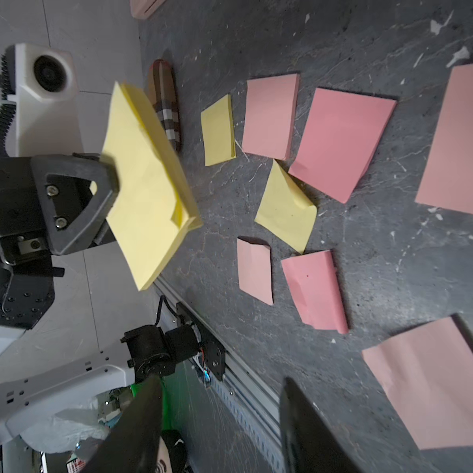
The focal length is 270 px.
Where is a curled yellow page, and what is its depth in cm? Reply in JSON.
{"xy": [154, 214], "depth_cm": 14.5}
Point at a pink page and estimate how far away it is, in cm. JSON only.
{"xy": [348, 119], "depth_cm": 22.9}
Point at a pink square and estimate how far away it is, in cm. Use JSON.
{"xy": [272, 92], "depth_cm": 29.7}
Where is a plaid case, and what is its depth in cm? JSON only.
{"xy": [162, 94], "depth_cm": 47.4}
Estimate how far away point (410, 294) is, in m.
0.211
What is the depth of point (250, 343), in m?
0.418
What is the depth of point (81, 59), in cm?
60.5
